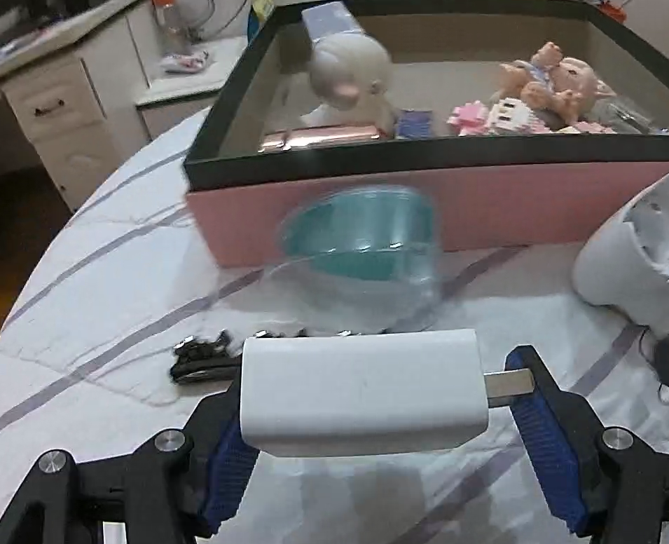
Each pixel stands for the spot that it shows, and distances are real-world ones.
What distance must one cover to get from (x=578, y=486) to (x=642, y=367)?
10.1 centimetres

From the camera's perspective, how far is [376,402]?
82 mm

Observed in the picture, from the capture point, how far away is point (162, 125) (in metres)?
1.06

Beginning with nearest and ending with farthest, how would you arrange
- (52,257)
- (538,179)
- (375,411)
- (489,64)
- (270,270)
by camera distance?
(375,411) → (538,179) → (270,270) → (52,257) → (489,64)

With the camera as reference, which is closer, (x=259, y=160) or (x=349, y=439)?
(x=349, y=439)

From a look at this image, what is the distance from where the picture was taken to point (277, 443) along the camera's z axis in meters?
0.08

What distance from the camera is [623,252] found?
126 mm

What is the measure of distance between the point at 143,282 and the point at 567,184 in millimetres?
195

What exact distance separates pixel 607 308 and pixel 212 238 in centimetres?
17.0

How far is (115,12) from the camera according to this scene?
86.2 cm

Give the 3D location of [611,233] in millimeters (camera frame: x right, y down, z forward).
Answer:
(99, -13, 132)

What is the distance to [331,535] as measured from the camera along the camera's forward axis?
11.5 centimetres

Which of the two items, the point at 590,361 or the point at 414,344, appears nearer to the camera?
the point at 414,344

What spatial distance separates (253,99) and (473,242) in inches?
5.98

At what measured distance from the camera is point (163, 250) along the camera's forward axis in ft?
0.68

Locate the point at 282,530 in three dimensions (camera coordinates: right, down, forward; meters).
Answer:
(-0.018, 0.081, 0.117)

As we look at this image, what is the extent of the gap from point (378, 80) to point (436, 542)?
0.20 metres

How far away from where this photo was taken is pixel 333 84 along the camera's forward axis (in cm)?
19.8

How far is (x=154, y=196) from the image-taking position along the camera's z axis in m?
0.24

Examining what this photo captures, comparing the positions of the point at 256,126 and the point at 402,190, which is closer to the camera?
the point at 402,190

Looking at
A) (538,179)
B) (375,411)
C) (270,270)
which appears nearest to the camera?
(375,411)

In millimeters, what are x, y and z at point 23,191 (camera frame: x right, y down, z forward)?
(-1517, -345, 1659)
